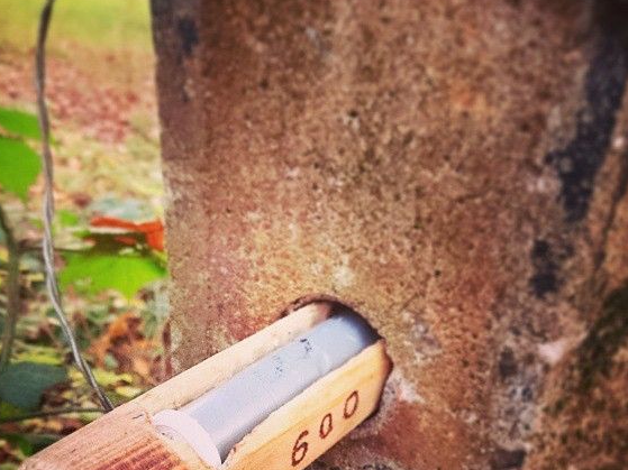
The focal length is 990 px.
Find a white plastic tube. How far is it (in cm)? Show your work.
Position in the image: (265, 386)
Edge pixels: (173, 438), (366, 323)
Apparent size = √((366 − 173)² + (438 − 323)²) = 225 px
Real size ≈ 7.2 cm
Depth = focal length × real size ÷ apparent size = 990 × 7.2 ÷ 225 = 31.7 cm
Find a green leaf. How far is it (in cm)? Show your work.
Position in the image: (111, 272)
Edge pixels: (61, 270), (166, 273)
Apparent size = √((166 − 61)² + (273 − 270)²) = 105 px
Real size ≈ 6.0 cm
Depth = focal length × real size ÷ apparent size = 990 × 6.0 ÷ 105 = 56.6 cm
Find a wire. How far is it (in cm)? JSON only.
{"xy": [48, 187], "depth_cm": 37.5}
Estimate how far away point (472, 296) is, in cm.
32.9
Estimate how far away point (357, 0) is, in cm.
31.5
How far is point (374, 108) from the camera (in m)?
0.33
